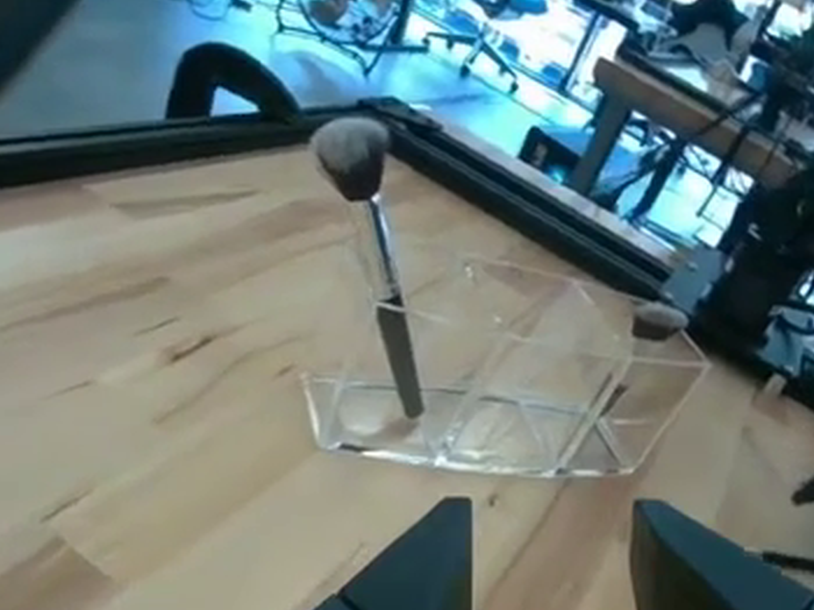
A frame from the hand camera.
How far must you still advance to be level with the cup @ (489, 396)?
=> Around 31 centimetres.
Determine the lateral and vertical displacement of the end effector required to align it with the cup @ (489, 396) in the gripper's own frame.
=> Go 1 centimetre to the left and 9 centimetres down.
